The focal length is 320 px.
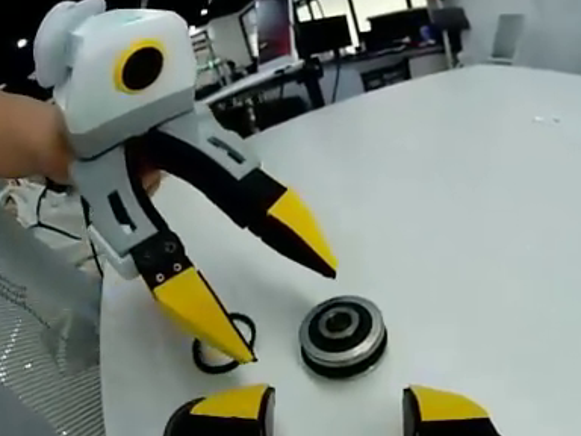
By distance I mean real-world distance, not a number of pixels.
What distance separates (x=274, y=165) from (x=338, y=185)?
0.14m

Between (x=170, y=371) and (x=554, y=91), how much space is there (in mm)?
768

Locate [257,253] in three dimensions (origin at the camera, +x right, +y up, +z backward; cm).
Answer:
(-2.7, -2.8, -25.7)

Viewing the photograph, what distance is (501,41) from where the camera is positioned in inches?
60.77

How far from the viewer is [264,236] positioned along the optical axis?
172 millimetres

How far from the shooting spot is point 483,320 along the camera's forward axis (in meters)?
0.14

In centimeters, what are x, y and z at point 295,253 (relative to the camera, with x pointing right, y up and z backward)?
(0.3, -1.9, -16.7)

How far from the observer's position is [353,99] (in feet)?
2.32

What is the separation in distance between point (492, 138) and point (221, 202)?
1.094 feet

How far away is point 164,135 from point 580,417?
250 mm

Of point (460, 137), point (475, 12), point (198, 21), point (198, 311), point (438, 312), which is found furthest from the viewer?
point (198, 21)

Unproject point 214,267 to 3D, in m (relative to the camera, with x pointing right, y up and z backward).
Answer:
(-0.064, -0.040, -0.260)

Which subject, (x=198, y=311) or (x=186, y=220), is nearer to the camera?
(x=198, y=311)

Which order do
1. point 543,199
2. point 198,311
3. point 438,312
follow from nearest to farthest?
point 198,311, point 438,312, point 543,199

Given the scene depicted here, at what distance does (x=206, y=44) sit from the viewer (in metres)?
4.37

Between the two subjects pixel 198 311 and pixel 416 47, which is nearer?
pixel 198 311

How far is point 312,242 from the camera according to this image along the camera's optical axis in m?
0.16

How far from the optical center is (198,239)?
1.020 feet

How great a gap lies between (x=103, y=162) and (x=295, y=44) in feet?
1.98

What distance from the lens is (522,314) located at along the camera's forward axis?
130 mm

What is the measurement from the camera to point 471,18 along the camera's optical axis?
66.59 inches

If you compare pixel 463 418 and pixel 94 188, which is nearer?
pixel 463 418

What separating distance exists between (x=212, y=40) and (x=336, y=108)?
4.78 m
